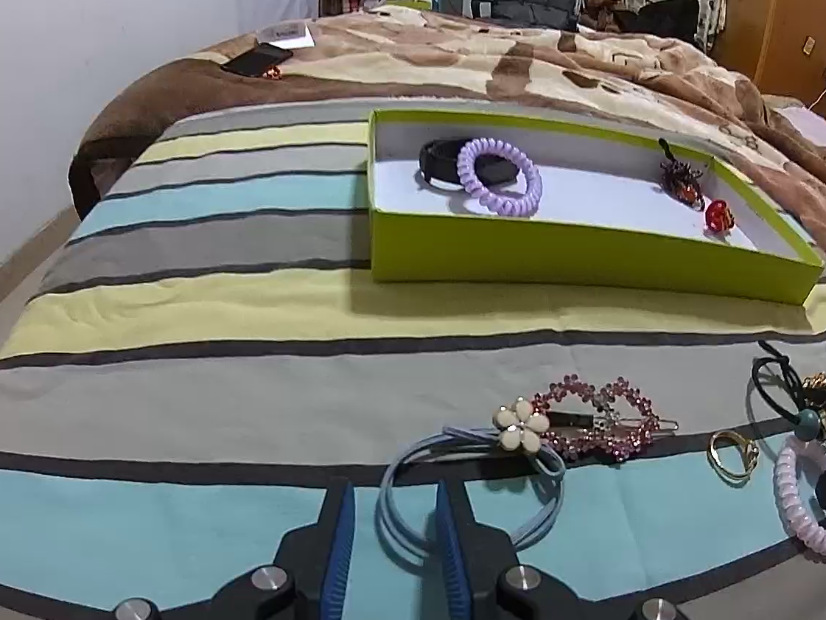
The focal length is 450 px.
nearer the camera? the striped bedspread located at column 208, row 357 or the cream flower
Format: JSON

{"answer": "cream flower"}

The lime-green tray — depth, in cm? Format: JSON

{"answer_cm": 17}

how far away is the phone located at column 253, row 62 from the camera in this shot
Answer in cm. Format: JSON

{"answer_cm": 67}

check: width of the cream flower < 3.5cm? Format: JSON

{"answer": true}

